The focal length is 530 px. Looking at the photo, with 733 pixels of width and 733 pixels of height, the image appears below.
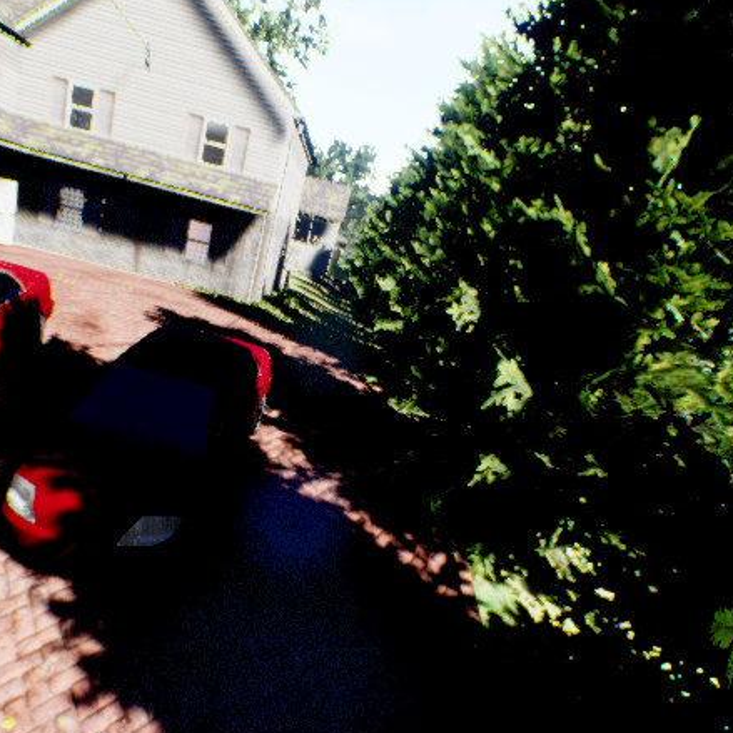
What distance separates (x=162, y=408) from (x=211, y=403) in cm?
56

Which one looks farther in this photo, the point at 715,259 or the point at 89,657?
the point at 715,259

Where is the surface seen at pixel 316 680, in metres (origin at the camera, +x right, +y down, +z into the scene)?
(-0.48, 2.97, 4.73)

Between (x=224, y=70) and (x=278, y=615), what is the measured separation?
19.9 meters

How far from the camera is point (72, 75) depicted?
19.5 metres

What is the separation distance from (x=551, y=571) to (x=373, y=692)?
12.8 ft

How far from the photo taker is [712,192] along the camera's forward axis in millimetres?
6725

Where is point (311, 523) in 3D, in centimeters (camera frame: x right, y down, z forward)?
(-76, 211, 689)

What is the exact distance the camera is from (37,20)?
18.8 metres

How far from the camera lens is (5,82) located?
18.8 metres

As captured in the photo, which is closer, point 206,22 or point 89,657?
point 89,657

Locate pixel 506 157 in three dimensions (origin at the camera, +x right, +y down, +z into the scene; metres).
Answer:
(2.94, -4.42, 12.52)

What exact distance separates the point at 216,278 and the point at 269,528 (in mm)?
16372

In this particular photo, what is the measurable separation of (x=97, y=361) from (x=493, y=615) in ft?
26.3

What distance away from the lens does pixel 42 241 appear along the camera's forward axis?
20.5 meters

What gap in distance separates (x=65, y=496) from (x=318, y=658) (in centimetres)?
292

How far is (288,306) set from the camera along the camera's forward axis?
2403 centimetres

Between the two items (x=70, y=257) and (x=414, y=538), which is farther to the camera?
(x=70, y=257)

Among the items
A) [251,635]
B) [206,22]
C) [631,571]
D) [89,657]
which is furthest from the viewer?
[206,22]

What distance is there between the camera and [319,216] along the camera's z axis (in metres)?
65.2

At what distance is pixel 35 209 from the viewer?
20.3 m

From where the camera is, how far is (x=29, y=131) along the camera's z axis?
1924 centimetres

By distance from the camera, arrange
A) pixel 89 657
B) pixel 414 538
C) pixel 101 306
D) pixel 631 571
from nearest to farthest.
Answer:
pixel 631 571
pixel 89 657
pixel 414 538
pixel 101 306
